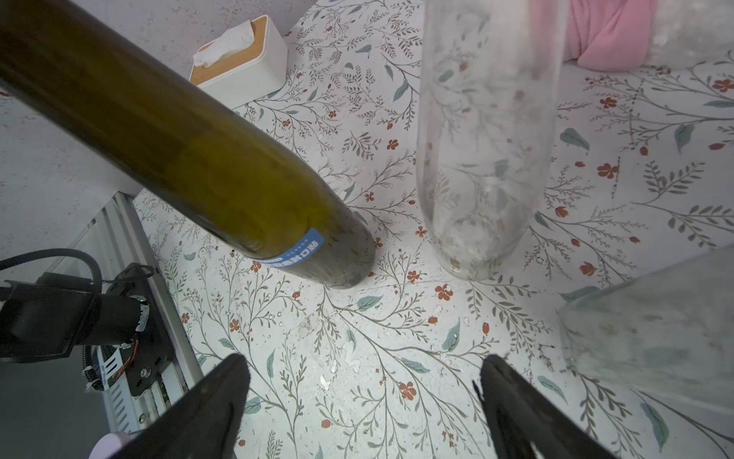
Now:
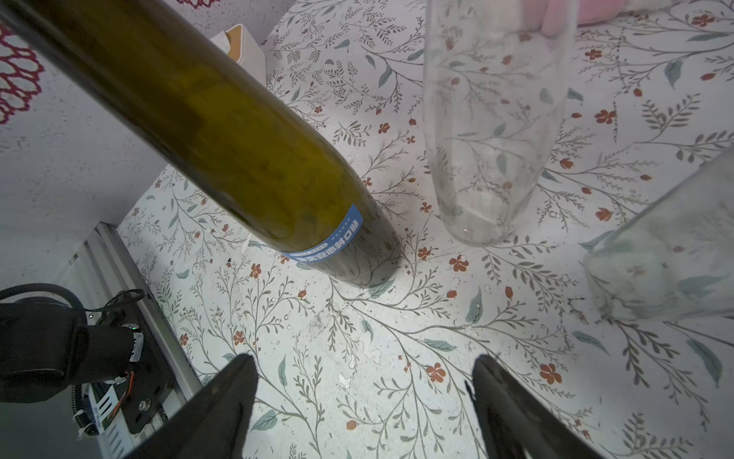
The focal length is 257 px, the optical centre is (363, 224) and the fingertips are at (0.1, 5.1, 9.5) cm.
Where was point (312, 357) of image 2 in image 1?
[298, 355]
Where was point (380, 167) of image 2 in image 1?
[383, 184]
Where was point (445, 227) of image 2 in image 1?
[435, 254]
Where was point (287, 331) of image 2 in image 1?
[279, 328]
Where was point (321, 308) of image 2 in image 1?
[312, 312]
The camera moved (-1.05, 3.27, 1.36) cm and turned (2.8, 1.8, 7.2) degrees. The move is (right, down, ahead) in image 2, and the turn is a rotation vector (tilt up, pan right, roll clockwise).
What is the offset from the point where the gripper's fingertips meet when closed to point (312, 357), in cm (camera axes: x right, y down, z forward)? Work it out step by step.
Match in image 1: (298, 355)
Lens distortion: small
Without the rotation = (298, 355) rotated by (-2.8, -1.8, -7.2) degrees = (306, 380)
Parallax in y = 380 - 357 = 23 px
Pixels from centre = 380 - 224 = 156 px
Depth = (focal length · move down - pixels from centre · move ahead) / parallax = (257 · 3.27 - 156 · 1.36) / 23 = (840.39 - 212.16) / 23 = 628.23 / 23 = 27.3 cm
Right of the camera ≈ -5.5 cm
Down from the camera ≈ 13.2 cm
From the fingertips = (right, down, depth) - fingertips = (-5.5, 13.2, 27.3) - (0.1, 5.1, 9.5) = (-5.6, 8.1, 17.8) cm
Would the fingertips close on that exact spot? no
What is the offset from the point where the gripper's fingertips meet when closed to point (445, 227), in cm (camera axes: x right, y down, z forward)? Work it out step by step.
Match in image 1: (435, 254)
Lens distortion: small
Without the rotation = (435, 254) rotated by (-2.8, -1.8, -7.2) degrees = (431, 258)
Parallax in y = 258 - 227 = 31 px
Pixels from centre = 258 - 224 = 34 px
Depth = (focal length · move down - pixels from centre · move ahead) / parallax = (257 · 3.27 - 34 · 1.36) / 31 = (840.39 - 46.24) / 31 = 794.15 / 31 = 25.6 cm
Right of the camera = (x - centre x) · depth / focal length = (445 - 363) · 25.6 / 257 = 8.2 cm
Down from the camera = (y - centre y) · depth / focal length = (227 - 224) · 25.6 / 257 = 0.3 cm
From the fingertips = (right, down, depth) - fingertips = (8.2, 0.3, 25.6) - (0.1, 5.1, 9.5) = (8.1, -4.8, 16.1) cm
Would the fingertips close on that exact spot? no
